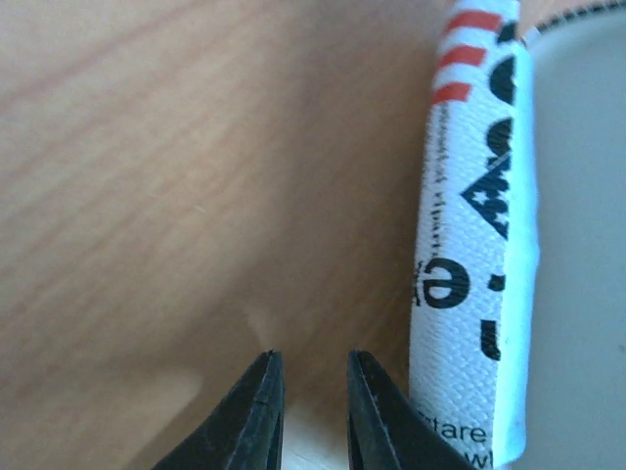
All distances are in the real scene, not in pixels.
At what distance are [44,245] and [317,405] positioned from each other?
3.00 inches

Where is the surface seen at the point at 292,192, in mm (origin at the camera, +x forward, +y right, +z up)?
(105, -5, 12)

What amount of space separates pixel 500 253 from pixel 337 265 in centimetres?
4.6

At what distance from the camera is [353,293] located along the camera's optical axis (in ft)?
0.361

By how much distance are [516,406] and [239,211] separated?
0.076m

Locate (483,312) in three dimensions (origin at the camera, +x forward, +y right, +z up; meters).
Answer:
(0.072, 0.033, -0.015)

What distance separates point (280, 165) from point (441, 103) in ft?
0.144

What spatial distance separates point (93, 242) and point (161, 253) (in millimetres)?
14

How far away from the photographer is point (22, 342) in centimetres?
7.7

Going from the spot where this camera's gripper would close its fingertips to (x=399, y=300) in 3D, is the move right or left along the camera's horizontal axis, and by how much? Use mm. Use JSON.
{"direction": "right", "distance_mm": 26}

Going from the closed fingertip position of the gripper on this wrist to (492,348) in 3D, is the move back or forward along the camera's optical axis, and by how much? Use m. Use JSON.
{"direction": "back", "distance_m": 0.023}

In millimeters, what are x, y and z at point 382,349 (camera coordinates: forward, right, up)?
(113, 22, -33)

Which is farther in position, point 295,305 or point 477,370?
point 295,305

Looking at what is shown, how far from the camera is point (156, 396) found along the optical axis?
0.284ft

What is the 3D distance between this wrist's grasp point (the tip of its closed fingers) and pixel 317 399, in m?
0.012

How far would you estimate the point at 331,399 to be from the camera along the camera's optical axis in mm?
105

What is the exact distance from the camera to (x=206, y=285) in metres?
0.093

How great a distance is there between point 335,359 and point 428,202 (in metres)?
0.052

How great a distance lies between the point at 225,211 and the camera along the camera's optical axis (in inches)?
3.80

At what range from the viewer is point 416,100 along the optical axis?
126 millimetres

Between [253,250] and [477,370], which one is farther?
[253,250]

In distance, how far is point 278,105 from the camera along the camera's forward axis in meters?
0.105

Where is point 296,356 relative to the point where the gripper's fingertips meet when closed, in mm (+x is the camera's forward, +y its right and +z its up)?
(6, -5, 3)

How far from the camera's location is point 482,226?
7.4cm

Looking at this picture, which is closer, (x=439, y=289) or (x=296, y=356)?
(x=439, y=289)
